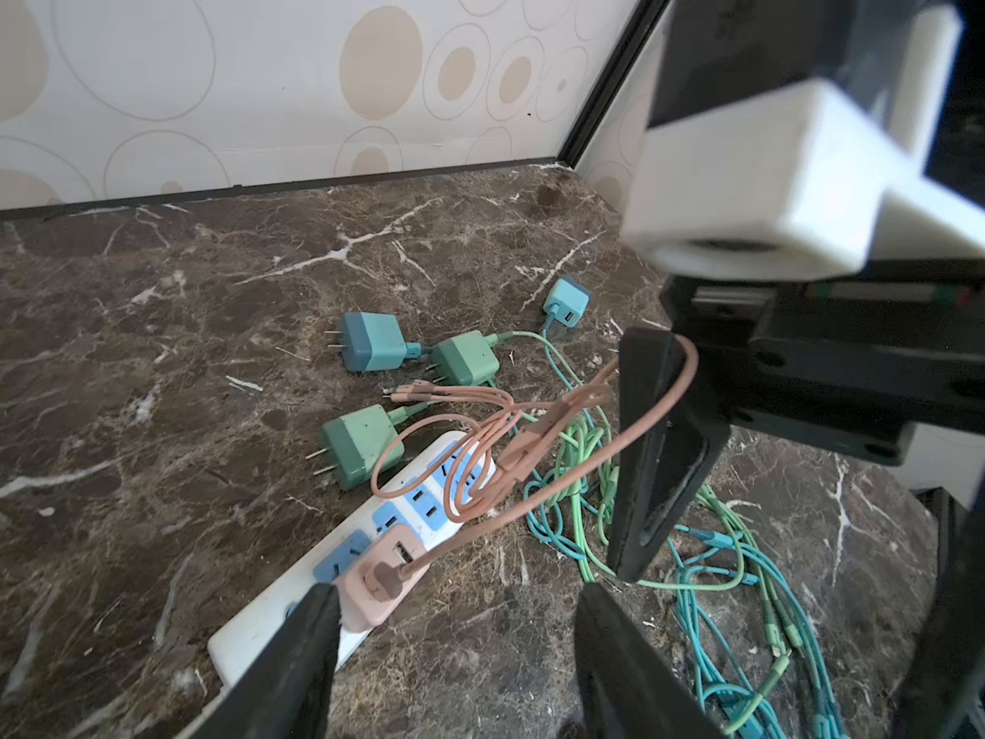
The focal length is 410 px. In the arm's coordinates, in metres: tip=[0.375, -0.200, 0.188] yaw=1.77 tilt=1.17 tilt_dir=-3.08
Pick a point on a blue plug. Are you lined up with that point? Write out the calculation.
Blue plug: pixel (377, 350)
Where the gripper would land, going straight down: (346, 681)
Gap right in the image ≈ -0.011 m (measured parallel to the ground, though from here the point appears right of the landing spot)
Gap up in the image ≈ 0.195 m
Image right, in the arm's axes = (cos(yaw), sin(yaw)) = (cos(1.77), sin(1.77)) = (-0.198, 0.980)
Image up, in the arm's axes = (-sin(yaw), cos(yaw)) = (-0.980, -0.198)
Move = gap right * image right + gap up * image up = -0.011 * (-0.198, 0.980) + 0.195 * (-0.980, -0.198) = (-0.189, -0.049) m
Goal = tip + move = (0.375, -0.200) + (-0.189, -0.049) = (0.186, -0.249) m
Distance to move = sqrt((-0.189)^2 + (-0.049)^2) = 0.195 m
Lined up (within 0.02 m)? 0.195 >= 0.02, so no
